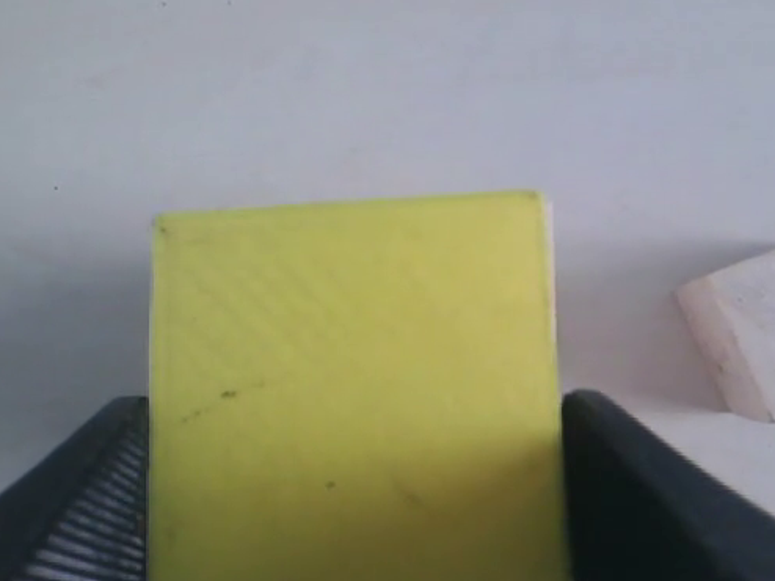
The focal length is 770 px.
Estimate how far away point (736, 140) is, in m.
0.241
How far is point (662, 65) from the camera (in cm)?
24.9
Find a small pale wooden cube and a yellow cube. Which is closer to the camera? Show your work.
Small pale wooden cube: pixel (769, 317), depth ≈ 19.6 cm
Yellow cube: pixel (358, 467), depth ≈ 10.8 cm
Compare the depths: 10.8 < 19.6
Closer to the camera: yellow cube
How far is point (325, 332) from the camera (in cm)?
11.1
